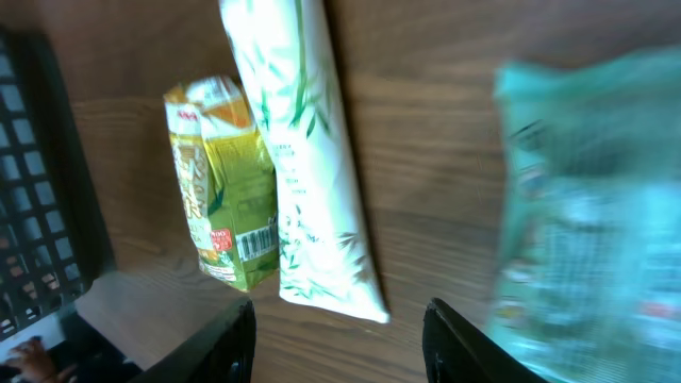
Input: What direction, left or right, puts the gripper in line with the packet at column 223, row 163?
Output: left
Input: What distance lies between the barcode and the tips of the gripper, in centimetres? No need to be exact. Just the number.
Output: 15
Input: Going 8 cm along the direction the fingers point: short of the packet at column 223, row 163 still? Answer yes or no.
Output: yes
